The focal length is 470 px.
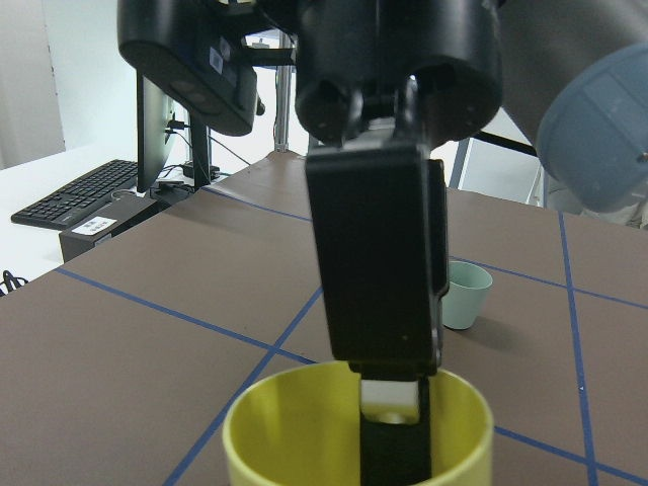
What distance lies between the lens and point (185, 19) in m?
0.169

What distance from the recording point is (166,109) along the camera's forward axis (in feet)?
3.481

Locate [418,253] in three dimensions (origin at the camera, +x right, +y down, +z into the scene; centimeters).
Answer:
(2.6, 0.2, 13.1)

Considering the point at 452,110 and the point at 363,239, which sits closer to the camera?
the point at 363,239

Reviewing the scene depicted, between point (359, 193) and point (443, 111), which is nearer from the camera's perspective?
point (359, 193)

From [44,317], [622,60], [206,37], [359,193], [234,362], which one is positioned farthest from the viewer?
[44,317]

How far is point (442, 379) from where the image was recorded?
0.149 metres

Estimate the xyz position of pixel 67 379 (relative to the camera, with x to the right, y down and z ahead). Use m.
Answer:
(-0.306, 0.160, 0.560)

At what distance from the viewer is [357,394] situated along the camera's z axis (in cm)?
16.7

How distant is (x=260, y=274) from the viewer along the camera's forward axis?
803 millimetres

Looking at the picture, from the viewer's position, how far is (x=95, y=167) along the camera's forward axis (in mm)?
1358

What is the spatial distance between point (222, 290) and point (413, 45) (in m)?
0.655

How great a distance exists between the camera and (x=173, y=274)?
77.8 centimetres

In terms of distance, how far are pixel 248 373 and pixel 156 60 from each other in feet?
1.601

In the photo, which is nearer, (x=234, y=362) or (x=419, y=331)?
(x=419, y=331)

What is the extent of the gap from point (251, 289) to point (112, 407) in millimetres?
283

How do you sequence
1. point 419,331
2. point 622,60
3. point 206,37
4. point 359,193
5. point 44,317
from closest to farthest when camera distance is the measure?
point 359,193 → point 419,331 → point 206,37 → point 622,60 → point 44,317

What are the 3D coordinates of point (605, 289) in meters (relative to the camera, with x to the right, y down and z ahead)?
(0.523, 0.082, 0.870)

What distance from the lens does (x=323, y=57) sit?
0.152 metres

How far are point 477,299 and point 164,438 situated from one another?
456 millimetres

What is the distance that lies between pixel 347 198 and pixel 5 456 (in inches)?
20.50

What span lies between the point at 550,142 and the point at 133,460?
473mm

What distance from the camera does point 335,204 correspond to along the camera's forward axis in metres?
0.126
